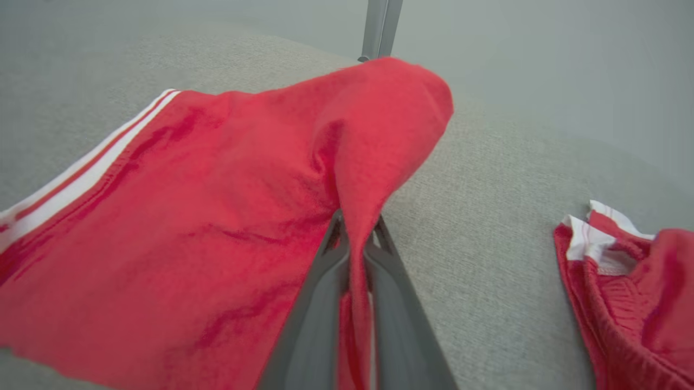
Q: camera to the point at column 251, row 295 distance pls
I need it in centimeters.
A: 14.0
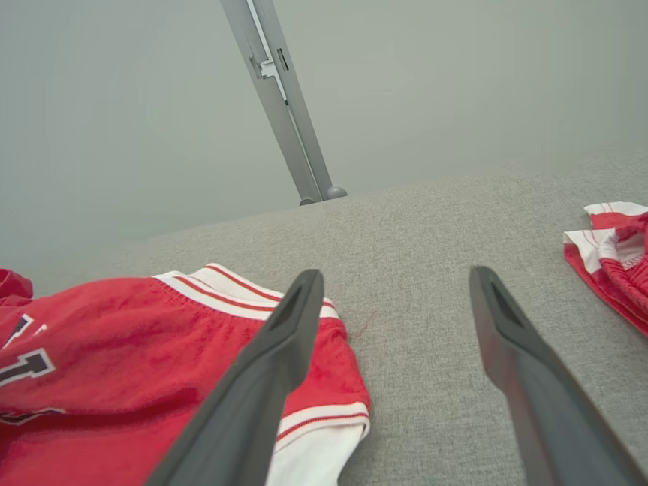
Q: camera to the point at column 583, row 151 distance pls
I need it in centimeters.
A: 36.4
